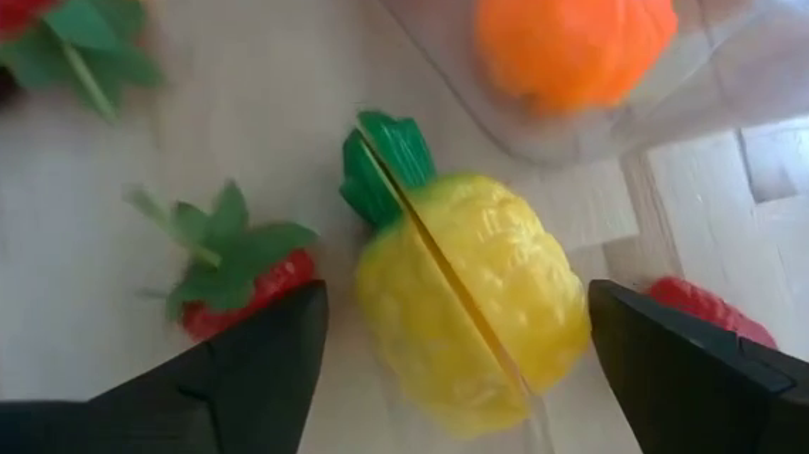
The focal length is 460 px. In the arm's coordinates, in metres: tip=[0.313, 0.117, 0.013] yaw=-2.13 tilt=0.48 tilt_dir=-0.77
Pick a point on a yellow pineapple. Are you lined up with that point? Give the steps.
Yellow pineapple: pixel (463, 308)
Spot straight below the gripper: (472, 299)
Gap right in the picture ≈ -0.005 m
Gap up in the picture ≈ -0.001 m
Picture right, in the arm's axes = (cos(yaw), sin(yaw)) = (cos(-2.13), sin(-2.13)) = (-0.531, -0.848)
Picture up, in the arm's axes = (-sin(yaw), cos(yaw)) = (0.848, -0.531)
Move = gap right × picture right + gap up × picture up = -0.005 × (-0.531, -0.848) + (-0.001) × (0.848, -0.531) = (0.002, 0.005) m
New position = tip + move = (0.313, 0.117) + (0.002, 0.005) = (0.315, 0.122) m
Length of the move = √(0.002² + 0.005²) = 0.005 m
Lined up (within 0.02 m)? 0.005 < 0.02, so yes
